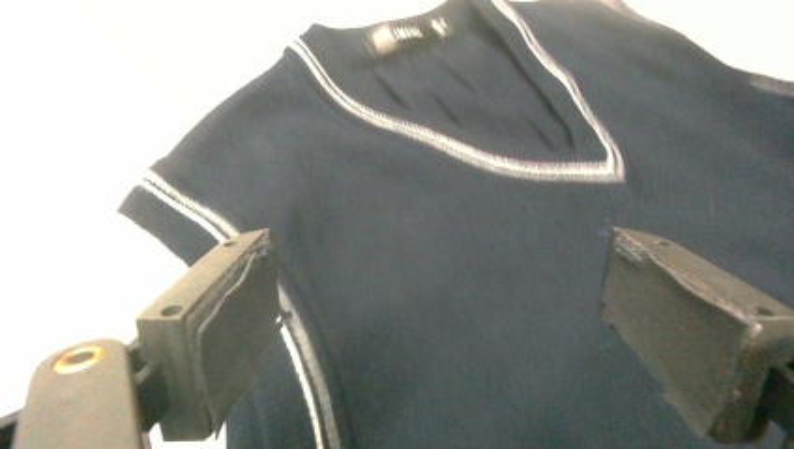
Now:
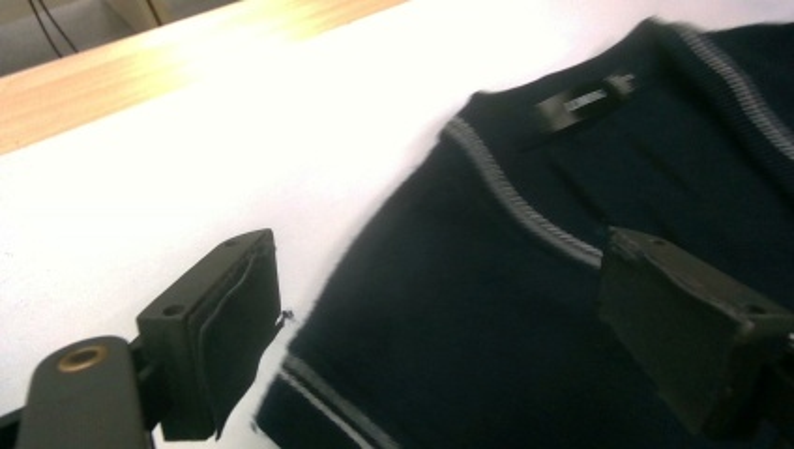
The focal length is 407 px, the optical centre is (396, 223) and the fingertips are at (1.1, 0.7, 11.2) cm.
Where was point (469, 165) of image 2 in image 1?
[310, 78]
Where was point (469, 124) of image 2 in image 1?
[310, 48]
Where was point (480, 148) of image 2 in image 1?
[316, 66]
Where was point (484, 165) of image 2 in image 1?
[323, 79]
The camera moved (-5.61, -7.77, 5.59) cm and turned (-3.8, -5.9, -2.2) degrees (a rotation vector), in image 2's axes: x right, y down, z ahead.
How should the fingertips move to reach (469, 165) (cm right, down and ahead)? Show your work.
Same point in image 1: (310, 78)
Lens distortion: small
Without the rotation = (310, 78) rotated by (3.8, 5.9, 2.2) degrees = (357, 47)
Shift in y = 47 − 165 = -118 px
Pixels from centre = 47 − 223 = -176 px
Depth = (focal length × move down − pixels from centre × move ahead) / shift = (407 × (-7.77) − (-176) × 5.59) / (-118) = (-3162.39 − (-983.84)) / (-118) = -2178.55 / (-118) = 18.5 cm
Right of the camera = (x − centre x) × depth / focal length = (469 − 396) × 18.5 / 407 = 3.3 cm
Down from the camera = (y − centre y) × depth / focal length = (165 − 223) × 18.5 / 407 = -2.6 cm
Offset = (right, down, depth) − fingertips = (3.3, -2.6, 18.5) − (1.1, 0.7, 11.2) = (2.2, -3.3, 7.3) cm
Between the fingers? no
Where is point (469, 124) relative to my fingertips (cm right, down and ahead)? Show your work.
Same point in image 1: (310, 48)
Lens distortion: small
Without the rotation = (310, 48) rotated by (3.8, 5.9, 2.2) degrees = (358, 16)
Shift in x = 358 − 469 = -111 px
Pixels from centre = 358 − 396 = -38 px
Depth = (focal length × move right − pixels from centre × move ahead) / shift = (407 × (-5.61) − (-38) × 5.59) / (-111) = (-2283.27 − (-212.42)) / (-111) = -2070.85 / (-111) = 18.7 cm
Right of the camera = (x − centre x) × depth / focal length = (469 − 396) × 18.7 / 407 = 3.4 cm
Down from the camera = (y − centre y) × depth / focal length = (124 − 223) × 18.7 / 407 = -4.5 cm
Offset = (right, down, depth) − fingertips = (3.4, -4.5, 18.7) − (1.1, 0.7, 11.2) = (2.3, -5.2, 7.5) cm
Between the fingers? no
